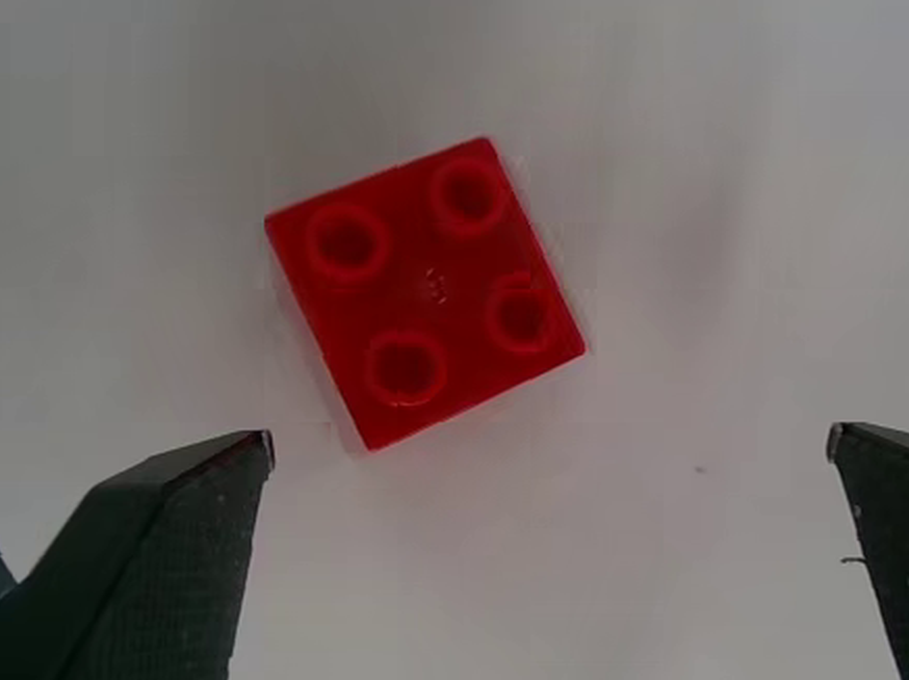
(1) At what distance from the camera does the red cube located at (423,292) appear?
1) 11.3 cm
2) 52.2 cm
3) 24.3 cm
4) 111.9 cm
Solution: 1
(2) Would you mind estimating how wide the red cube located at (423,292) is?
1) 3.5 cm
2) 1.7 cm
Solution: 1
